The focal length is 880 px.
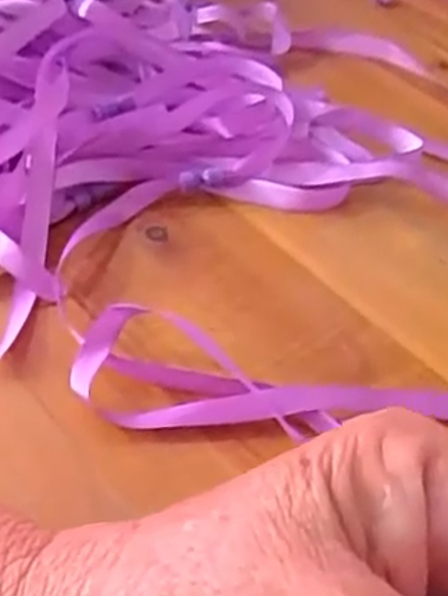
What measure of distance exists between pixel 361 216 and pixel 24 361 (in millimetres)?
152

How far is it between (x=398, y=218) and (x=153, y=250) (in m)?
0.102

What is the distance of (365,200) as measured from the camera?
374 millimetres

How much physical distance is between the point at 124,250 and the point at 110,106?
74 millimetres

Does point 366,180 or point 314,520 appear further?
point 366,180

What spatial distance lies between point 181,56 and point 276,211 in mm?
106

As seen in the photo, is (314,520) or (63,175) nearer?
(314,520)

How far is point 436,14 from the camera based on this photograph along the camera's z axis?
19.71 inches

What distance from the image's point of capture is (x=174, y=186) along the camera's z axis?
1.232ft

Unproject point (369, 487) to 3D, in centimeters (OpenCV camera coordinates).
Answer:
(2.4, 3.1, 14.1)

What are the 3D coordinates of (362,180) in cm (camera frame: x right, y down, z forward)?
(5.7, -4.8, 37.4)

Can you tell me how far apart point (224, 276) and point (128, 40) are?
15.1 cm

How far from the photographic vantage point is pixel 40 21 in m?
0.418

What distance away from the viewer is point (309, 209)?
1.223 ft

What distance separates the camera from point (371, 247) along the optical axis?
357 millimetres

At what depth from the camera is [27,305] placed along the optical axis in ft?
1.053

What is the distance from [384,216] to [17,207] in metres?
0.148

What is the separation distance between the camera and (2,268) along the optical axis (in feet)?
1.091

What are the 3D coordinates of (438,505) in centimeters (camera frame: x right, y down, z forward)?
(3.5, 3.4, 14.1)

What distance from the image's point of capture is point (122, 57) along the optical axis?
43.1 cm
